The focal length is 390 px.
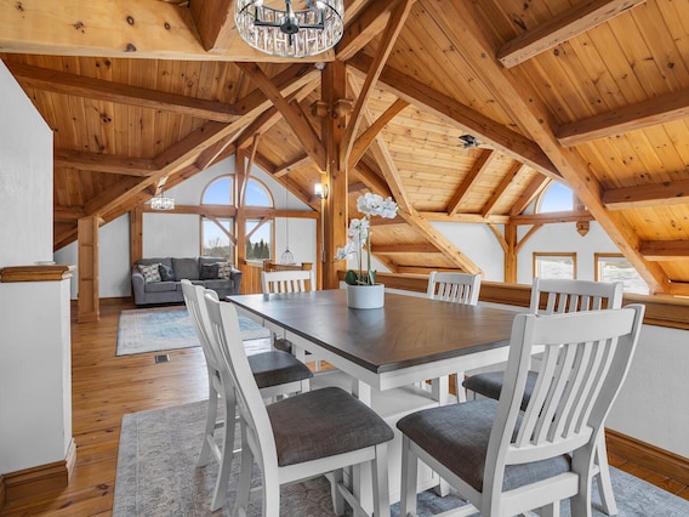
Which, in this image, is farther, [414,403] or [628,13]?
[628,13]

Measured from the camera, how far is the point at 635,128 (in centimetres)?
313

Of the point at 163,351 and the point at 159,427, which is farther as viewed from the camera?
the point at 163,351

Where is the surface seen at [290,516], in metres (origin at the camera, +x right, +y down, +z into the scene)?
(-0.23, 1.09, 1.66)

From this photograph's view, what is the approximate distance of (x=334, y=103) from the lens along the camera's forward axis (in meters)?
4.02

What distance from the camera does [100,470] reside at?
79.8 inches

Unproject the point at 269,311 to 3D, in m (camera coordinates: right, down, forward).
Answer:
(-0.38, 0.27, 1.97)

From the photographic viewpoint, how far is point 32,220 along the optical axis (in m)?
2.11

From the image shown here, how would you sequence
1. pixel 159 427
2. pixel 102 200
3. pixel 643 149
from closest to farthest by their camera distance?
1. pixel 159 427
2. pixel 643 149
3. pixel 102 200

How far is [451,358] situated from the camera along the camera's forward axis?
3.99ft

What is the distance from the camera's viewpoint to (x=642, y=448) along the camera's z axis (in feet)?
6.31

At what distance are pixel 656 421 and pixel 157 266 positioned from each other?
312 inches

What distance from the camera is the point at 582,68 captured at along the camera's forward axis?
10.1 feet

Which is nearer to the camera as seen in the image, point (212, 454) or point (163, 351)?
point (212, 454)

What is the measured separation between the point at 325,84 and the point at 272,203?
5884 mm

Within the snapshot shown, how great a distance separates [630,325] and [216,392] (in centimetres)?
172

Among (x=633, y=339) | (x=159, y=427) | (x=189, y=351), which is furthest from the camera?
(x=189, y=351)

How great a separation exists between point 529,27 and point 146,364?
4.36m

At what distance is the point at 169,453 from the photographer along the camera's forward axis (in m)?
2.18

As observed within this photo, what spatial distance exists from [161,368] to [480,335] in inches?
128

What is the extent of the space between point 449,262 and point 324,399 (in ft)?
23.7

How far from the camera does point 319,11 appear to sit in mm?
2041

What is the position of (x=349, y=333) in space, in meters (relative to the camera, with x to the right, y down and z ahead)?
(0.02, 0.28, 1.46)
